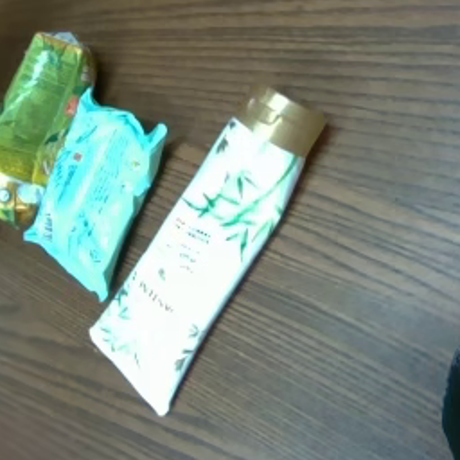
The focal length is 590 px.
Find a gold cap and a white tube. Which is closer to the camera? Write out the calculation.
Gold cap: at (286, 123), depth ≈ 32.4 cm
White tube: at (151, 327), depth ≈ 36.4 cm
Depths: 32.4 < 36.4
Closer: gold cap
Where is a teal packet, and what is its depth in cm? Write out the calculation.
Location: (103, 175)
Opposite edges: (65, 267), (128, 111)
Span in pixels = √((128 − 65)² + (267 − 111)²) = 168 px
Physical span ≈ 12.2 cm
Depth = focal length × physical span ÷ span in pixels = 590 × 12.2 ÷ 168 = 42.8 cm
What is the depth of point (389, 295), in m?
0.32
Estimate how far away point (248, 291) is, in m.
0.36
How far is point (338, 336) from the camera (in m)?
0.33
